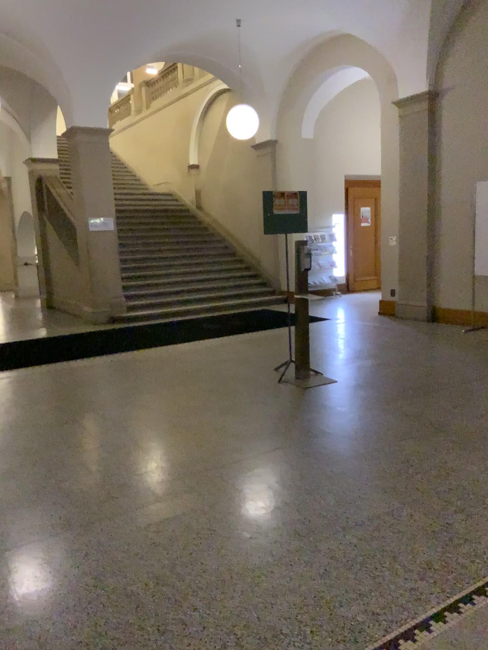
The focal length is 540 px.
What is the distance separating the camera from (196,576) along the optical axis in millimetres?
2240

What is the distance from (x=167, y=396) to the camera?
4.88 m

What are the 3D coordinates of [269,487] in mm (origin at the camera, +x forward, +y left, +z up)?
(3018, -147, -942)

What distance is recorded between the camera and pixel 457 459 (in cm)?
324

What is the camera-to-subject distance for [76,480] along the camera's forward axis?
10.6ft

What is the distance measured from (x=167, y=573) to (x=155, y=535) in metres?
0.32

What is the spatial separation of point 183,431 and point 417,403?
1861mm

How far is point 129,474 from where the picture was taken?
10.7 ft

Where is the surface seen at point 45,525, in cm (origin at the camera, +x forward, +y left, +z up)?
(271, 98, -104)

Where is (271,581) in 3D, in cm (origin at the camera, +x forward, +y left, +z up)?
(219, -12, -106)

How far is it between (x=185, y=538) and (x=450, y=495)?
138 cm

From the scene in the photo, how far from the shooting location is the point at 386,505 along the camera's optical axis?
2760 millimetres

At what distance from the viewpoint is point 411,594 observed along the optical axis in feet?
6.81

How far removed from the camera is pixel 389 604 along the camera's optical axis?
2.03 m

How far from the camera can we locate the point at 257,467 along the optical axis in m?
3.29

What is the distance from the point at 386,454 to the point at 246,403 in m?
1.45
